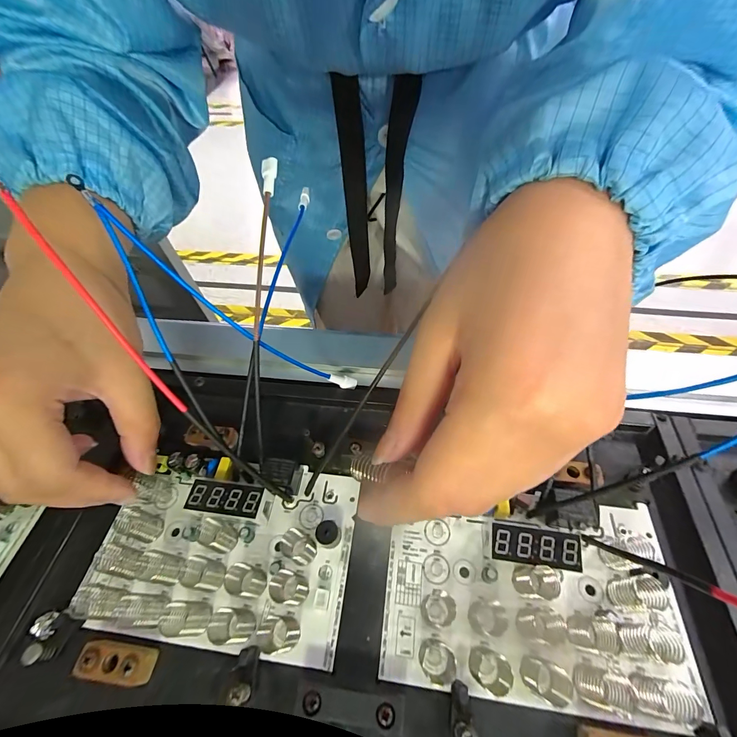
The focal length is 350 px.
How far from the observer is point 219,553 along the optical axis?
19.0cm

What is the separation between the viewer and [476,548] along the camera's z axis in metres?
0.184

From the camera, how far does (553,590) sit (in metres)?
0.171

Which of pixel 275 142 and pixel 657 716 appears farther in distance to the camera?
pixel 275 142

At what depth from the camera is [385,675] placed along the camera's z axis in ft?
0.516

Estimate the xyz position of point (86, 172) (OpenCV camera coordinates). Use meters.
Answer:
(-0.157, -0.110, 0.198)

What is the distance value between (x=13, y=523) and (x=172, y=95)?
1.003ft

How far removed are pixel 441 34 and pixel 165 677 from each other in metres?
0.368

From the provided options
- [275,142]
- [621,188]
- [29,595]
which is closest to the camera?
[621,188]

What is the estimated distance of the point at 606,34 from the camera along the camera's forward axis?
0.566 ft

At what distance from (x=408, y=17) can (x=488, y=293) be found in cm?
19.3

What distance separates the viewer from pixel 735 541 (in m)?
0.174

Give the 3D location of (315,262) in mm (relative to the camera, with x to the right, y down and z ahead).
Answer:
(-77, -156, 519)

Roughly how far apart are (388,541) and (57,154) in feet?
0.889

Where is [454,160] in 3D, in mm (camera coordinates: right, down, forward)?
(87, -210, 352)

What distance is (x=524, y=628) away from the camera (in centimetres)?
16.4

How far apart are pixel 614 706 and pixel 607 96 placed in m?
0.237

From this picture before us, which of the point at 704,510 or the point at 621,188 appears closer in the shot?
the point at 621,188

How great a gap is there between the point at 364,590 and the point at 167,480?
133mm

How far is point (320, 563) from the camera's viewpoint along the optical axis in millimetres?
184

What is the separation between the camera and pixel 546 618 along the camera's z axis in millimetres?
165

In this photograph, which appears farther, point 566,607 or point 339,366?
point 339,366

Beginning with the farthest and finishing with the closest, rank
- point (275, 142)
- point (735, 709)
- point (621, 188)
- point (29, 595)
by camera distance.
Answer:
point (275, 142) → point (29, 595) → point (735, 709) → point (621, 188)
